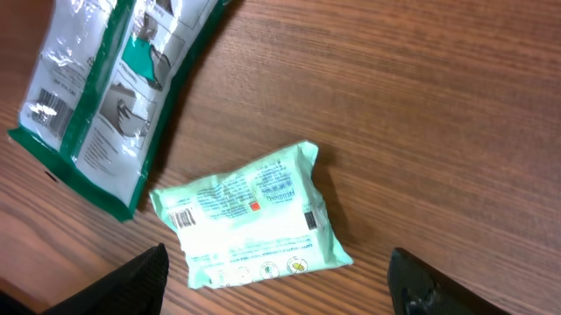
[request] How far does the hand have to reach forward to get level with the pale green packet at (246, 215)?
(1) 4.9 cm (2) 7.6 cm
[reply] (2)
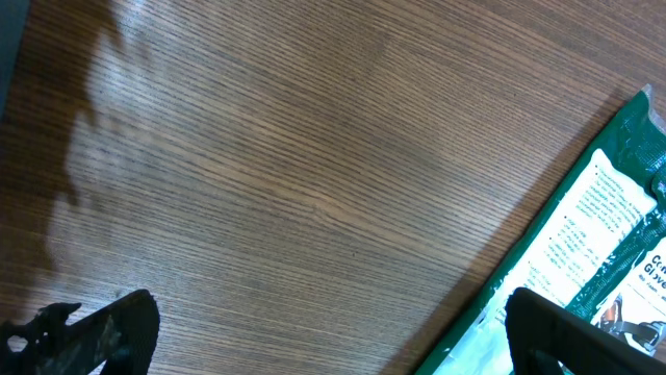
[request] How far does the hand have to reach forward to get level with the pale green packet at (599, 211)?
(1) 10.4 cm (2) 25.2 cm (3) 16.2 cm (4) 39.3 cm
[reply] (1)
